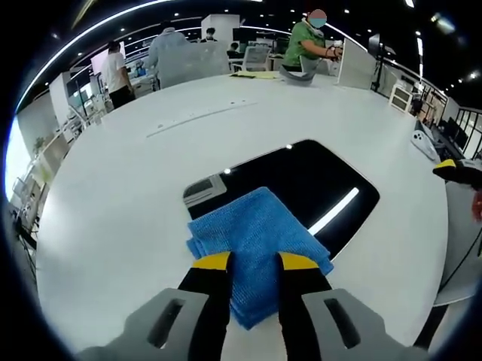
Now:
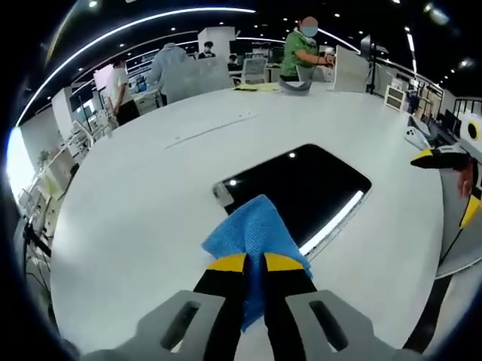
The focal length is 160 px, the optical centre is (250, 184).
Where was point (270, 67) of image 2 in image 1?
[273, 57]
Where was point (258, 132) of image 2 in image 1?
[253, 122]
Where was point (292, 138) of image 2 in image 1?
[292, 130]
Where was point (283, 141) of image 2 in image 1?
[283, 133]
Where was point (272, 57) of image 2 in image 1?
[276, 48]
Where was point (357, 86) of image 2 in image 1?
[362, 82]
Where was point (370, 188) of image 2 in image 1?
[377, 198]
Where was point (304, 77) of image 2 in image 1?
[307, 68]
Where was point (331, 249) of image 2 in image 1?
hidden
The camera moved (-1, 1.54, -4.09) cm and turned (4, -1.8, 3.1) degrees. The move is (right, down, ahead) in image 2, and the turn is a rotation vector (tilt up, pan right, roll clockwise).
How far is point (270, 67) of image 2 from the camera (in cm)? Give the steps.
In image 1: (273, 57)
Lens distortion: too large to triangulate
Depth by eye ≈ 350.1 cm
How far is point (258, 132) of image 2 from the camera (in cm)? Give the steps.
In image 1: (253, 122)
Lens distortion: small
With the camera's turn undone = (253, 122) rotated by (-4, 1.8, -3.1) degrees = (255, 134)
Disparity in x = 255 - 258 = -3 px, too small to triangulate
Depth by eye ≈ 37.2 cm
